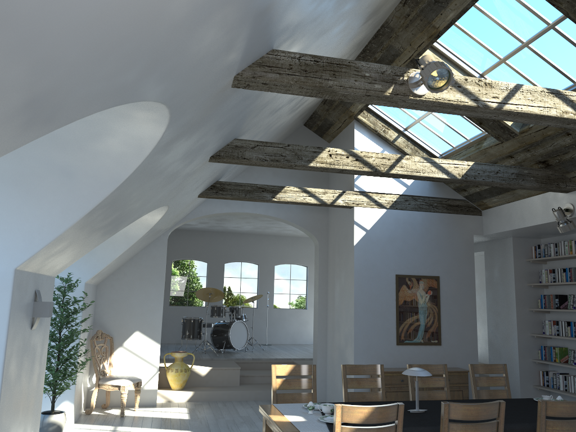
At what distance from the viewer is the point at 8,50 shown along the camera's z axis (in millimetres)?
1458

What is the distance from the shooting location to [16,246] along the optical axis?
3.59 metres

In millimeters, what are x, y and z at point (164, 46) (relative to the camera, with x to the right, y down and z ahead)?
(-538, -739, 2173)

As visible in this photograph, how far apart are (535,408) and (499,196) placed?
3.73 m

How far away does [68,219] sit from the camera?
3.64 m

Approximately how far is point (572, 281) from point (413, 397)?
12.1 ft

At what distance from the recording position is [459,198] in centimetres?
807

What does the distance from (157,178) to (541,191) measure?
17.1 feet

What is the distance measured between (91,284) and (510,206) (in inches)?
247

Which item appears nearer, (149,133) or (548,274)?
(149,133)

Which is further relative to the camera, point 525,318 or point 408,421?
point 525,318

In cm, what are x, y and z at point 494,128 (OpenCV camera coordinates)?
(257, -109, 620)

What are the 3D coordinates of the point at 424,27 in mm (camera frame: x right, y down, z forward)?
(1479, -2037, 5386)

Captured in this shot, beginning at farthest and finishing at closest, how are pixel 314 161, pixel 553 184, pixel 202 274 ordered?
1. pixel 202 274
2. pixel 553 184
3. pixel 314 161

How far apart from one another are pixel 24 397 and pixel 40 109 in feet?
10.1

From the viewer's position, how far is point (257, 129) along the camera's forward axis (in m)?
5.84

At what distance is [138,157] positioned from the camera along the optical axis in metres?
3.49

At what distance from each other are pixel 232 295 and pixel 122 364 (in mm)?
5861

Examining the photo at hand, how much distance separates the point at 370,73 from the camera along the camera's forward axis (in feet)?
11.6

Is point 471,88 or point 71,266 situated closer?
point 471,88

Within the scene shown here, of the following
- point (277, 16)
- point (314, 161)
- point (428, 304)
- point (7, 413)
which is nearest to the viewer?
point (277, 16)

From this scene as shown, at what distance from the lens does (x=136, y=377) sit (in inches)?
288

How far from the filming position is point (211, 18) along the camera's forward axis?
2.28 metres
